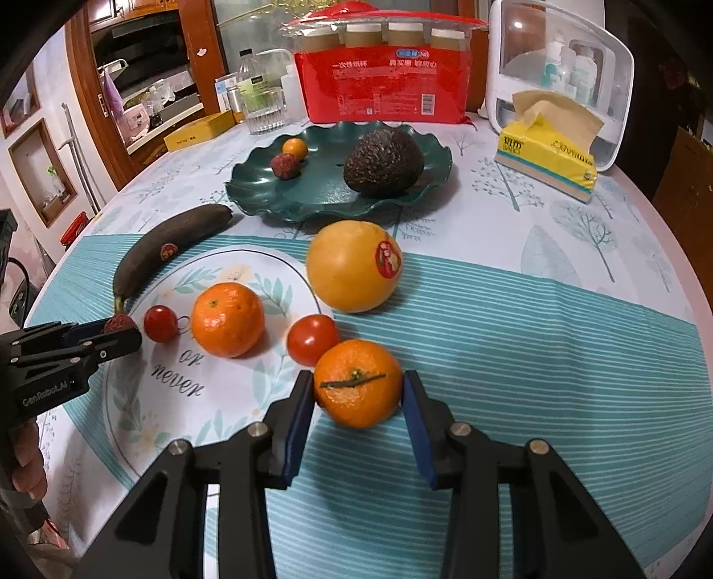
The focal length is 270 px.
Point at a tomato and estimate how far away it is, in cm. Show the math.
Pixel: (313, 334)
Edge pixels: (291, 357), (331, 318)
Apparent size = √((331 − 291)² + (357 − 318)²) = 56 px
Real size ≈ 2.9 cm
Depth = focal length × real size / apparent size = 270 × 2.9 / 56 = 14.0 cm
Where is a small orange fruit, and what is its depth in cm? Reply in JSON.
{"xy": [228, 314], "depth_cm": 13.4}
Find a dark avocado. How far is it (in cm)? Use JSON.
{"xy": [384, 163], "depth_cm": 19.5}
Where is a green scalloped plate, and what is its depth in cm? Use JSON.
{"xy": [320, 192], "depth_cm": 24.6}
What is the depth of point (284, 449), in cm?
7.2
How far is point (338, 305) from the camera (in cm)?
14.9
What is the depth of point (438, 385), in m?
0.136
